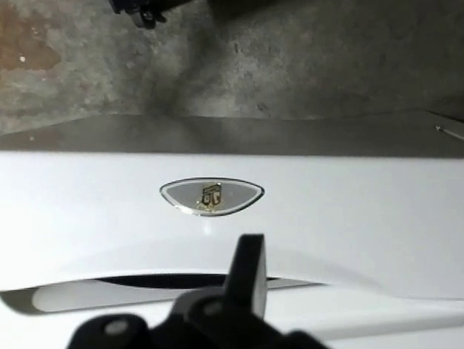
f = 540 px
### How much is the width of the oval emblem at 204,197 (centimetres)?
About 3.4 cm, judging by the image.

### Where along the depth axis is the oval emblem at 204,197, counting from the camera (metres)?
0.503 m, roughly.

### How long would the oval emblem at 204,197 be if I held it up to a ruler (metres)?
around 0.090 m

